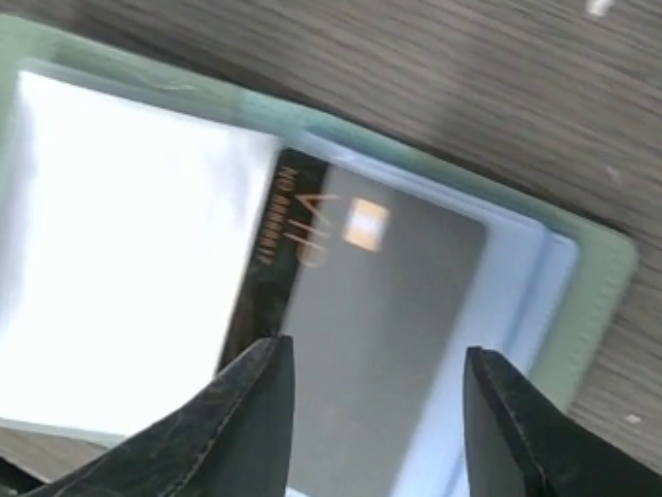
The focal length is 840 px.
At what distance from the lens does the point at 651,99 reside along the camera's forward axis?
0.18 meters

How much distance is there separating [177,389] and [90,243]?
43 millimetres

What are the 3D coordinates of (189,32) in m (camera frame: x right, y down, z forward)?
(-0.035, -0.054, 0.214)

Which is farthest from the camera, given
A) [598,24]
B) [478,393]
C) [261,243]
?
[261,243]

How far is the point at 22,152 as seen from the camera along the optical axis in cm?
19.8

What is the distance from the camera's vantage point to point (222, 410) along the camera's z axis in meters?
0.11

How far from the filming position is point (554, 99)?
0.616 ft

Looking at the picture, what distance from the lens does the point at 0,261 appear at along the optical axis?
0.680 feet

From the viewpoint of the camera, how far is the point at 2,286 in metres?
0.21

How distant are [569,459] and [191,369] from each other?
141 mm

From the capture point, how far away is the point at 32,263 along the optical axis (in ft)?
0.68

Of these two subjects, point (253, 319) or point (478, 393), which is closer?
point (478, 393)

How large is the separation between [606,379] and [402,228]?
2.42 inches

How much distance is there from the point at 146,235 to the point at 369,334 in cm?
5.9

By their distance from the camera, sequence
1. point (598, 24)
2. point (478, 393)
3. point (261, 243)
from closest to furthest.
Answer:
point (478, 393) < point (598, 24) < point (261, 243)

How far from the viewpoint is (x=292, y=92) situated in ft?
0.69

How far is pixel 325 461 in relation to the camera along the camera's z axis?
21.8cm

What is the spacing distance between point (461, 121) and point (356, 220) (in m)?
0.03

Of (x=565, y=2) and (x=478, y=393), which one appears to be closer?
(x=478, y=393)

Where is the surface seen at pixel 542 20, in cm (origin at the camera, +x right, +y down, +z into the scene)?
(4.7, -5.1, 18.5)

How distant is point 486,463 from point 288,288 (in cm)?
10.3

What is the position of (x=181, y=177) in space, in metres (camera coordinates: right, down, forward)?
(-0.035, -0.017, 0.203)

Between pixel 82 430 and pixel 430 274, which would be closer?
pixel 430 274
